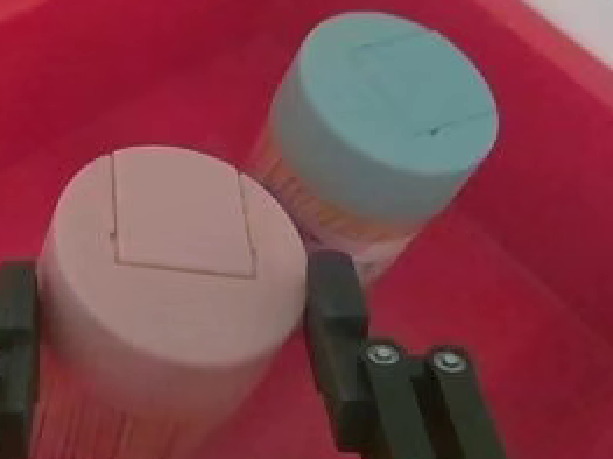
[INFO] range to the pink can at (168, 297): 0.161m
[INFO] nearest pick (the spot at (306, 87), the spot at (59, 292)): the spot at (59, 292)
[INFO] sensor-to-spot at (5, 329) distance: 0.152m
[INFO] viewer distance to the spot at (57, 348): 0.163m
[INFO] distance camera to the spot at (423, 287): 0.283m
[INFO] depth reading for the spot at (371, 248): 0.227m
